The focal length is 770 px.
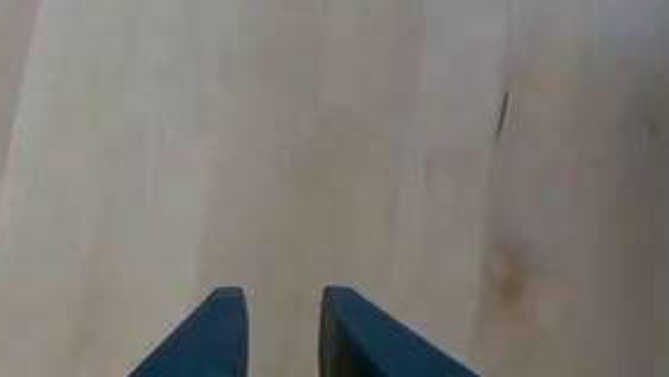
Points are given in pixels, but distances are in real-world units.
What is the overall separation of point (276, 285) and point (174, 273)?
0.160 feet

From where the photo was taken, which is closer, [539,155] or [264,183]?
[264,183]

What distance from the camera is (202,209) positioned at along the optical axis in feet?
1.172

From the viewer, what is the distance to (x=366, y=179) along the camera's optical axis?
38.8 centimetres

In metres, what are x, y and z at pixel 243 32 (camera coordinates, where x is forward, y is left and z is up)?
(0.377, 0.046, 0.077)

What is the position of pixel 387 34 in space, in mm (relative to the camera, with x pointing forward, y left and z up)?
(403, -25, 79)

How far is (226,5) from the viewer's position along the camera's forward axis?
1.232ft

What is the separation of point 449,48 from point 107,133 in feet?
0.599

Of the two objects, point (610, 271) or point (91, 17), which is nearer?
point (91, 17)

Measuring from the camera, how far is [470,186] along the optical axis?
0.406 meters

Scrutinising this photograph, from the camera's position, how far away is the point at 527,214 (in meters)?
0.415

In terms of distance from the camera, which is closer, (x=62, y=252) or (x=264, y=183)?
(x=62, y=252)

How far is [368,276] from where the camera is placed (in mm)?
381

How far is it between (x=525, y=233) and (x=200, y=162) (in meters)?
0.171

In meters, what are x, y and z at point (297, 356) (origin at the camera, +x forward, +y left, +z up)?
(0.363, 0.019, -0.079)

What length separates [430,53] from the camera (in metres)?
0.410

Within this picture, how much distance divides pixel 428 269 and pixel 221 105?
13.0 cm

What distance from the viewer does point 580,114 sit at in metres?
0.434

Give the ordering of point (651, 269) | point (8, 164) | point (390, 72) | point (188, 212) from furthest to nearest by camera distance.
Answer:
point (651, 269), point (390, 72), point (188, 212), point (8, 164)

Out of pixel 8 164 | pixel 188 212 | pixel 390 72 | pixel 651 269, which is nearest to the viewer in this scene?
pixel 8 164

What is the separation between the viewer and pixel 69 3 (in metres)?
0.349

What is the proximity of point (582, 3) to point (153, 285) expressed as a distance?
0.279 meters
